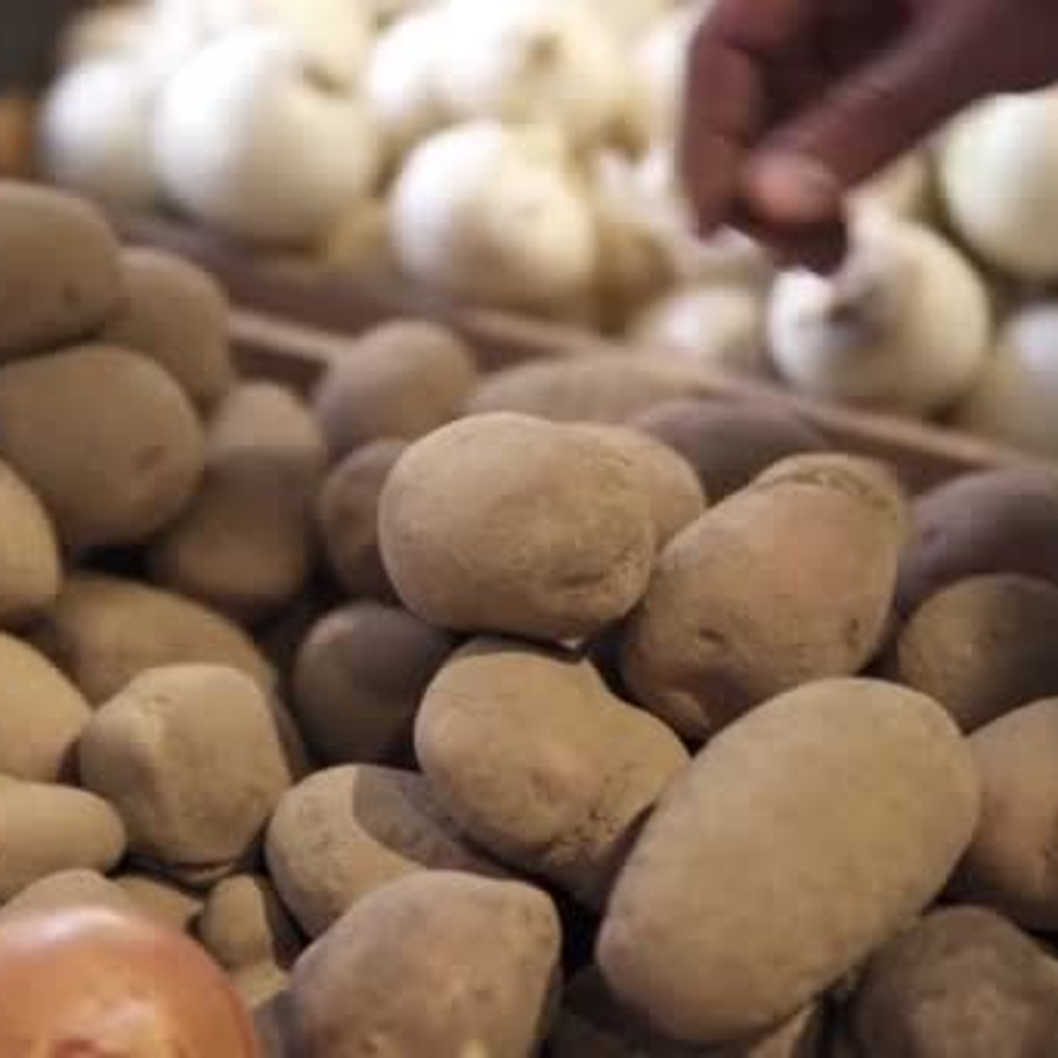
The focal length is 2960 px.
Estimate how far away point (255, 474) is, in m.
0.952
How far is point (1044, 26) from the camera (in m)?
0.835
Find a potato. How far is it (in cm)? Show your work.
Location: (793, 855)
Edges: (629, 1003), (945, 713)
Span in the image = √((945 − 629)² + (1003 − 713)²) = 429 px
True span ≈ 10.4 cm
Distance from the camera = focal length × true span / span in the image = 2960 × 10.4 / 429 = 71.8 cm
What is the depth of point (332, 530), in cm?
91.9
